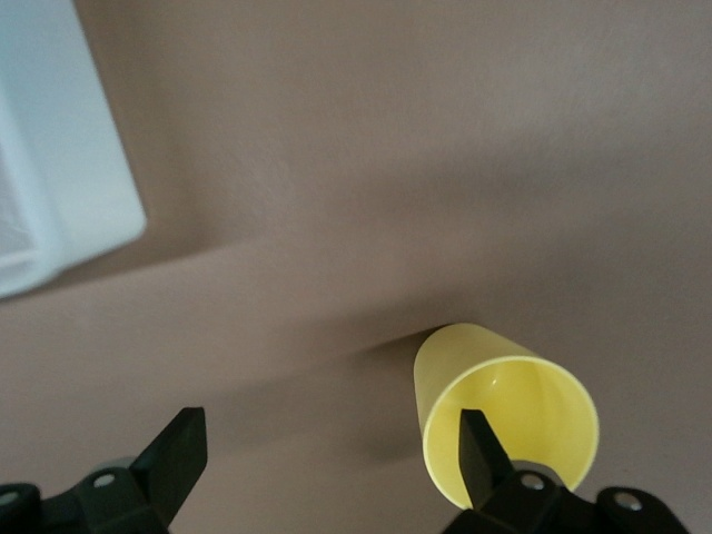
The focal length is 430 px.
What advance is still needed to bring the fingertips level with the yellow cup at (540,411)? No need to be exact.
5 cm
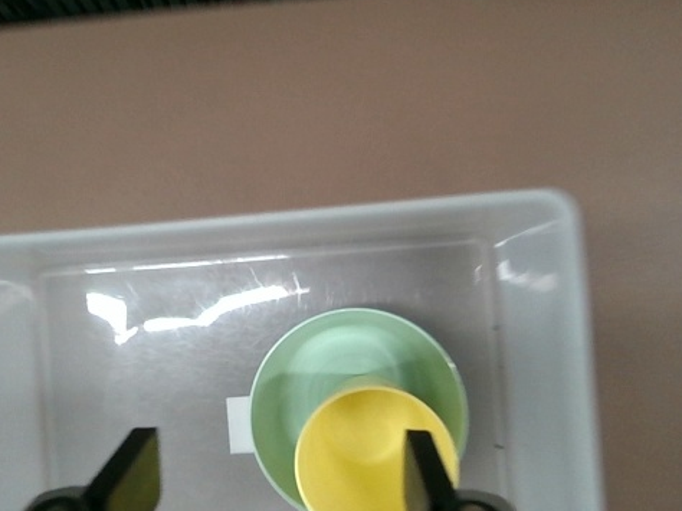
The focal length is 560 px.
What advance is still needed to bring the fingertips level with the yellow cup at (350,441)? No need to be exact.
15 cm
